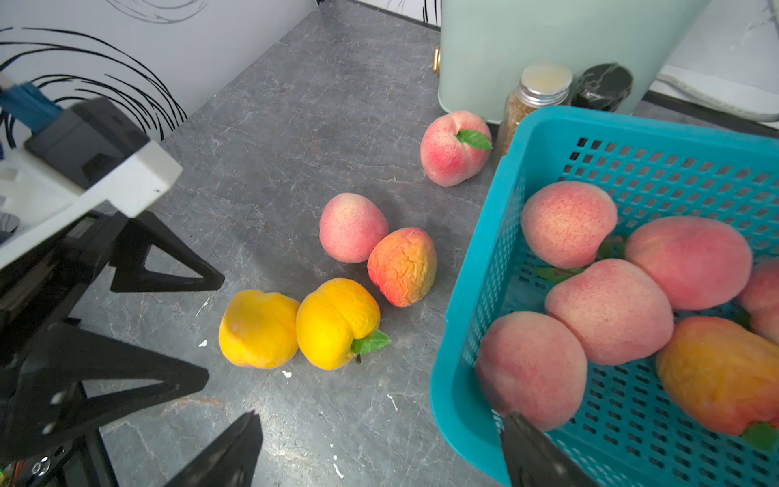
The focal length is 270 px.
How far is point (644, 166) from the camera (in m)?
0.225
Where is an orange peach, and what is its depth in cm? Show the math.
Location: (401, 261)
Edges: (378, 288), (433, 243)
Span in pixels = √((433 − 378)² + (288 − 243)²) = 71 px
Actual span ≈ 6.5 cm
Depth = focal length × actual span ÷ span in pixels = 270 × 6.5 ÷ 71 = 24.7 cm
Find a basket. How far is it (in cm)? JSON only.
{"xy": [666, 169], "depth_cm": 22.0}
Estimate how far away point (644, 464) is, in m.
0.212
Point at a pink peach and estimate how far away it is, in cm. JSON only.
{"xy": [452, 161], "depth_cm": 29.1}
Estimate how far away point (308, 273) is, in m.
0.337
